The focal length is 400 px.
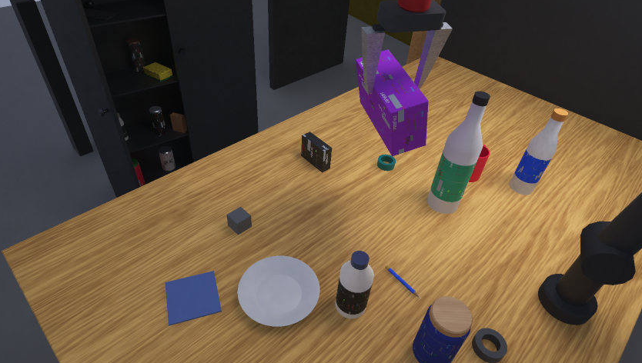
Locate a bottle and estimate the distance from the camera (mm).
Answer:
(538,155), 958 mm

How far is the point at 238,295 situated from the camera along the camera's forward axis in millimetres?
742

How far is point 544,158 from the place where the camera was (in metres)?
0.958

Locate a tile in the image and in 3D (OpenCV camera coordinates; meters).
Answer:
(192,298), at (-0.241, 0.218, 0.753)

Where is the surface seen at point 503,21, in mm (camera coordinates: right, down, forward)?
(638, -562, 1409)

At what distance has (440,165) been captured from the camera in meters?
0.909

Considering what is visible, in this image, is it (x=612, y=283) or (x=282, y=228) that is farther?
(x=282, y=228)

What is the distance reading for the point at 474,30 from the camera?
1494 millimetres

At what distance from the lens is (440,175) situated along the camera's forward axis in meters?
0.915

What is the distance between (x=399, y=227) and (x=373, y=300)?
208mm

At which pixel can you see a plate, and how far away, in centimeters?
(279, 291), 77.5 centimeters

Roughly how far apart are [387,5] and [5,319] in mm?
1715

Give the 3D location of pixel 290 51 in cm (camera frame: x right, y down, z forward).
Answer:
(-21.0, -89.1, 276.9)

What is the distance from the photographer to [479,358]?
0.704m

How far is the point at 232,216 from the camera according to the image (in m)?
0.867

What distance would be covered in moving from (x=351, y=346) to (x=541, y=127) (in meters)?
0.992

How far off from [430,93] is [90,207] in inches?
63.80

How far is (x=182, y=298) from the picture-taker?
2.461ft

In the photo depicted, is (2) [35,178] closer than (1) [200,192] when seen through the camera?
No

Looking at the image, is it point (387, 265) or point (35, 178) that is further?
point (35, 178)
